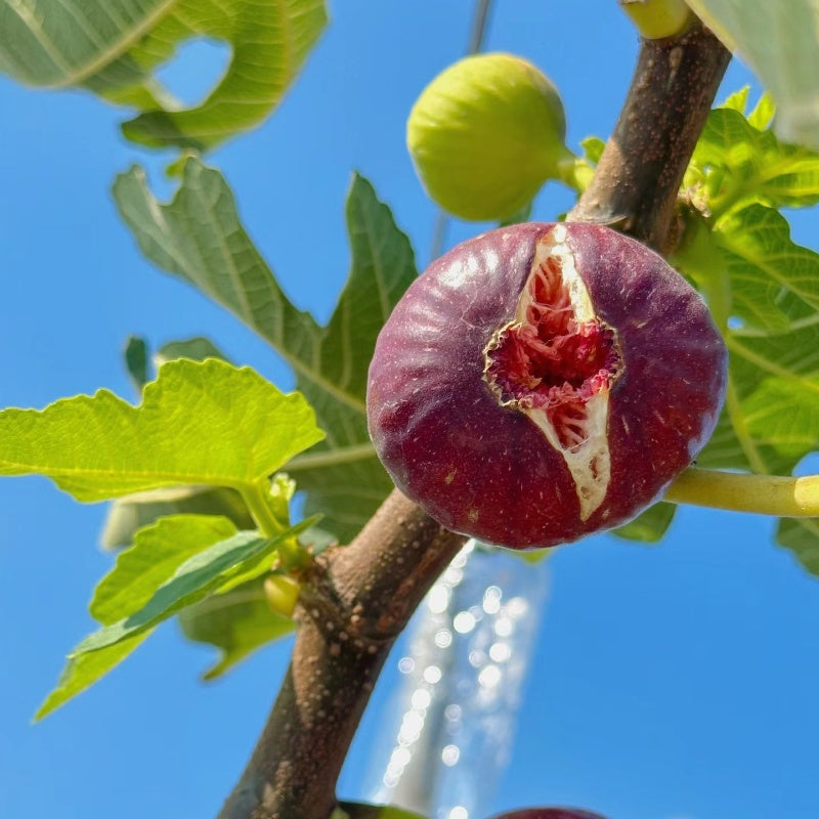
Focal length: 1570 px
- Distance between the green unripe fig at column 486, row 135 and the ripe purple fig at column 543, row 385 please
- 89 millimeters.
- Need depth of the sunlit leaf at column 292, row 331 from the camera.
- 329 millimeters.
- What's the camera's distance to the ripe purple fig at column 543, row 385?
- 215 millimeters.
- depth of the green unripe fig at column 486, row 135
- 290 millimeters.
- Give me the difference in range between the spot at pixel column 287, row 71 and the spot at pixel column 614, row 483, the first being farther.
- 114 millimeters.
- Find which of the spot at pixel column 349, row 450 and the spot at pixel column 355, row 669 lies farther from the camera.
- The spot at pixel column 349, row 450.
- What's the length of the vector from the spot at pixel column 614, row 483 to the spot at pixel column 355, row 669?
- 76 millimeters.
